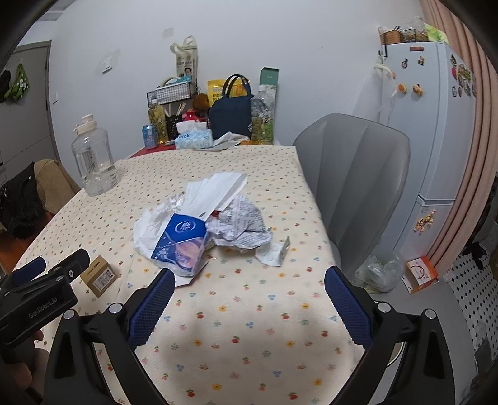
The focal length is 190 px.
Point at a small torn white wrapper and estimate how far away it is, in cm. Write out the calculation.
Position in the image: (275, 252)
Endpoints: (256, 258), (287, 250)
Apparent size = sqrt((287 - 256)^2 + (258 - 250)^2) = 32 px
Actual size: about 4.1 cm
Depth = focal length * actual size / apparent size = 190 * 4.1 / 32 = 24.3 cm
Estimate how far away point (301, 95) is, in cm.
92.1
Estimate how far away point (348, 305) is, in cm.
7.7
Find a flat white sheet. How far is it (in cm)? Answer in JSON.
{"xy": [218, 190], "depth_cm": 26.2}
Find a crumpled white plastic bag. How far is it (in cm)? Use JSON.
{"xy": [148, 227], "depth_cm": 23.8}
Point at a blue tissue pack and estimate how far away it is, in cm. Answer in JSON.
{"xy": [182, 245], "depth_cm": 20.6}
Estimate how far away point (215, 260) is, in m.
0.244
